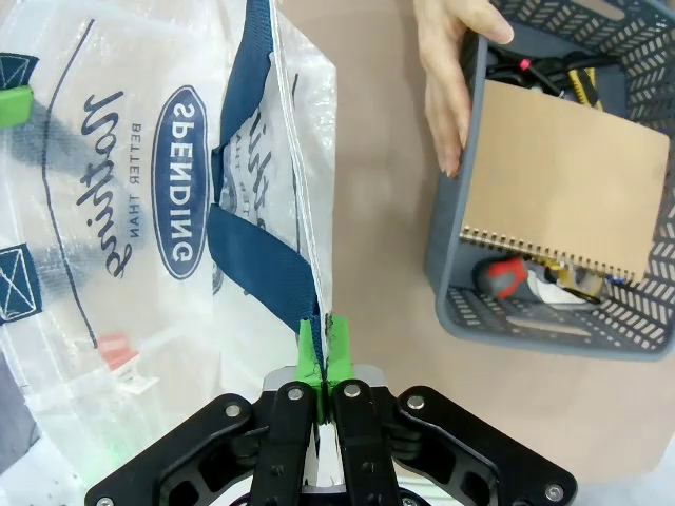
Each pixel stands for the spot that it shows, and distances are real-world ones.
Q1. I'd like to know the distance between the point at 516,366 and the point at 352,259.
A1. 22 cm

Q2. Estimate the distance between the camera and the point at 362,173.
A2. 36 cm

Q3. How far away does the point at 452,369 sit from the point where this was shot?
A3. 38 cm

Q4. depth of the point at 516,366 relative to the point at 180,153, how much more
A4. 13 cm

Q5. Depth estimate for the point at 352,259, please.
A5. 37 cm

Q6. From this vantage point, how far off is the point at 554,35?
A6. 32 cm

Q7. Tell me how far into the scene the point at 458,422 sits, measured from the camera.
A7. 9 cm

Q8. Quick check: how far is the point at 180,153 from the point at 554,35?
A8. 39 cm

